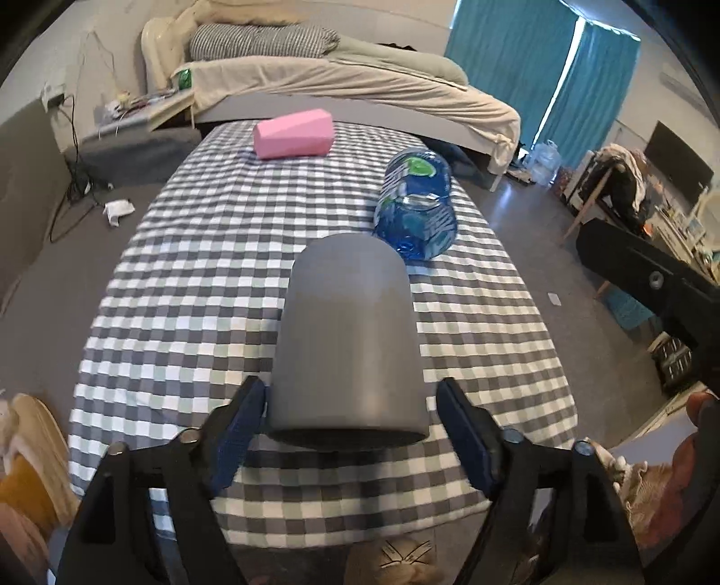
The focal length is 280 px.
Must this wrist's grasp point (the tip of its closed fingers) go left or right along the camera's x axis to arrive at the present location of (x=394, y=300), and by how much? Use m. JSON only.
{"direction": "right", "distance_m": 0.019}

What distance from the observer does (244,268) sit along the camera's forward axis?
200 millimetres

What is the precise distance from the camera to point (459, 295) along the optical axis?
0.219 meters

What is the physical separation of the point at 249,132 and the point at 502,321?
448mm

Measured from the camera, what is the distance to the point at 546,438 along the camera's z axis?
0.151m

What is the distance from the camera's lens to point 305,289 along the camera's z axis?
120 millimetres

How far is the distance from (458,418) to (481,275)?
0.630ft

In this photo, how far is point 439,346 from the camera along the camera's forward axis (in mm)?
187

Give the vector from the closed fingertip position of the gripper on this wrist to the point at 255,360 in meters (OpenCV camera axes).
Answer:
(-0.057, -0.003, 0.029)

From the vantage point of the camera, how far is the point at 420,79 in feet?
3.287

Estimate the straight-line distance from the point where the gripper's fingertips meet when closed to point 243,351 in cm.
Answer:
7.3

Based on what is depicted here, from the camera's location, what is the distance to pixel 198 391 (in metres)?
0.140

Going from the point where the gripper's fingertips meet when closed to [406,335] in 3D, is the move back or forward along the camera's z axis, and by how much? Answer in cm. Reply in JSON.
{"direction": "back", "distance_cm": 2.0}

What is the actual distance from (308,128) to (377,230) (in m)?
0.193

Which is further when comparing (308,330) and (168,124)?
(168,124)

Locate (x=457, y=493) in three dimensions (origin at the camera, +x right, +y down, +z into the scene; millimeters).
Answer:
(63, 108, 126)

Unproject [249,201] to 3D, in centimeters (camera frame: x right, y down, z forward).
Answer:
(-10.0, -10.7, 25.1)

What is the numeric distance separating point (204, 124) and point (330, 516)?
5.553 ft

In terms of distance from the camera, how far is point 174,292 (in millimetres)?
176

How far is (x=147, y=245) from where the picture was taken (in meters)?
0.197

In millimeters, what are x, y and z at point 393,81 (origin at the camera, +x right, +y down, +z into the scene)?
(218, -1113, 1010)

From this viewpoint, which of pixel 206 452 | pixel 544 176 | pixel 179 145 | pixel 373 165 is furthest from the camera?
pixel 544 176

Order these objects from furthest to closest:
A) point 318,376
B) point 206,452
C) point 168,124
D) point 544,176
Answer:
point 544,176
point 168,124
point 318,376
point 206,452

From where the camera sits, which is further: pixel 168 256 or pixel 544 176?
pixel 544 176

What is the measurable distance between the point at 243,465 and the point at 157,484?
0.240 ft

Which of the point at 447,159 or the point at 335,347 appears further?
the point at 447,159

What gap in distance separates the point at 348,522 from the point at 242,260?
0.193 metres
